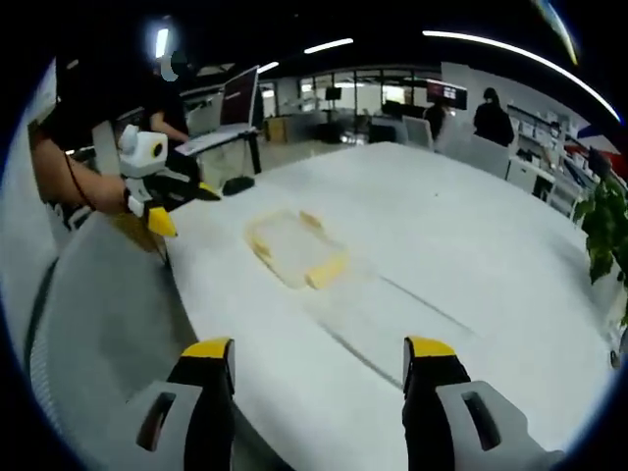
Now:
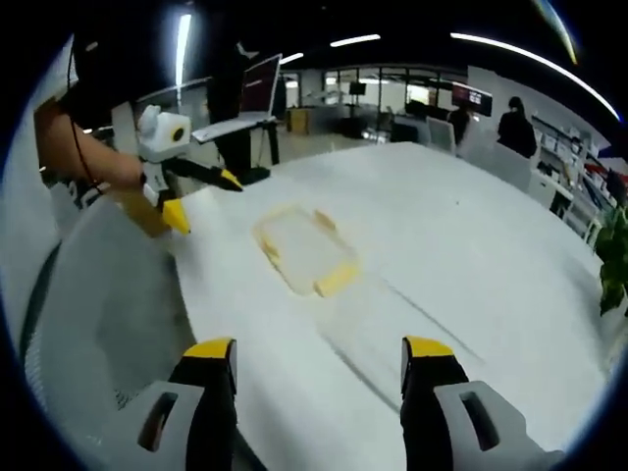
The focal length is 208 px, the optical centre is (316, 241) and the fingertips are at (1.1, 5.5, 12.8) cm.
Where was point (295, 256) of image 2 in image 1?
[287, 255]
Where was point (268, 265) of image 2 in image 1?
[260, 264]
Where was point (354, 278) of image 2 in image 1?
[344, 270]
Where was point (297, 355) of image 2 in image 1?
[297, 344]
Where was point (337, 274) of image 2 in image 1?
[328, 269]
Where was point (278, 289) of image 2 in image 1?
[271, 287]
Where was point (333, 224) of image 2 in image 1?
[318, 222]
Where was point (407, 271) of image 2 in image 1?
[395, 260]
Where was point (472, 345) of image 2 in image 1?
[467, 323]
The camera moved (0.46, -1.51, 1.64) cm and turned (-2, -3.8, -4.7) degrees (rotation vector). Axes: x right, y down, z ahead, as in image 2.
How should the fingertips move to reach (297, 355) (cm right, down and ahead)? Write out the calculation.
Match in image 1: (297, 344)
Lens distortion: too large to triangulate
Depth ≈ 18.9 cm
Right of the camera ≈ -1.9 cm
Down from the camera ≈ 11.6 cm
From the fingertips = (right, down, depth) - fingertips = (-1.9, 11.6, 18.9) - (1.1, 5.5, 12.8) = (-3.0, 6.1, 6.1) cm
If I closed now, would that point be between the fingertips? no
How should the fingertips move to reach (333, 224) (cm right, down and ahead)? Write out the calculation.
Match in image 1: (318, 222)
Lens distortion: small
With the camera's turn undone = (318, 222) rotated by (2, 3.8, 4.7) degrees = (334, 215)
Disparity in y = 215 - 224 = -9 px, too small to triangulate
Depth ≈ 31.9 cm
Right of the camera = (x - centre x) × depth / focal length = (333 - 316) × 31.9 / 208 = 2.6 cm
Down from the camera = (y - centre y) × depth / focal length = (224 - 241) × 31.9 / 208 = -2.6 cm
From the fingertips = (right, down, depth) - fingertips = (2.6, -2.6, 31.9) - (1.1, 5.5, 12.8) = (1.5, -8.1, 19.1) cm
If I closed now, would that point be between the fingertips? no
